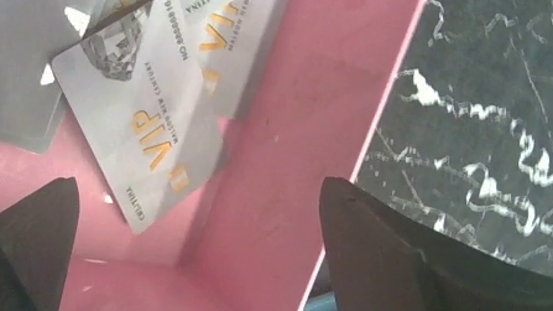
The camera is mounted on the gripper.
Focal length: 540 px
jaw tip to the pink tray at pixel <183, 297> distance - 8 centimetres.
